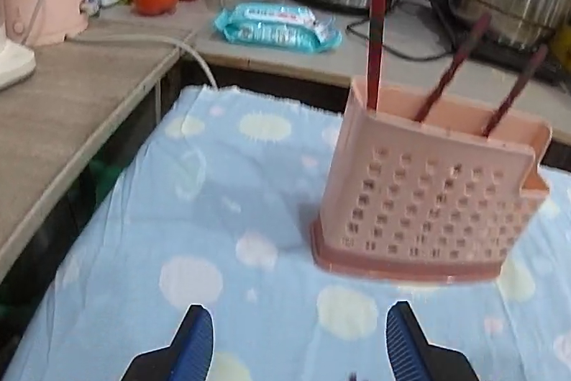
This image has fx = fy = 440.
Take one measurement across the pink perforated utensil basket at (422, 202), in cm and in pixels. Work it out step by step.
True size ≈ 15.8 cm
Edge pixels: (416, 282), (452, 97)
Size in pixels = √((452 − 416)² + (282 − 97)²) = 188 px
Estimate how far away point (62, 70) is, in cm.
47.4
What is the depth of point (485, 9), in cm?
75.0
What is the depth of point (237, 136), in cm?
48.1
